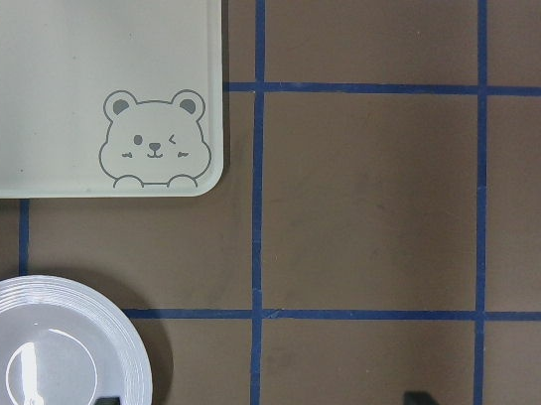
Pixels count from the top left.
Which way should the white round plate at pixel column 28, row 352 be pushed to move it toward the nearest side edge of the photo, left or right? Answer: left
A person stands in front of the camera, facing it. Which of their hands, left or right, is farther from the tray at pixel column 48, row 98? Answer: left
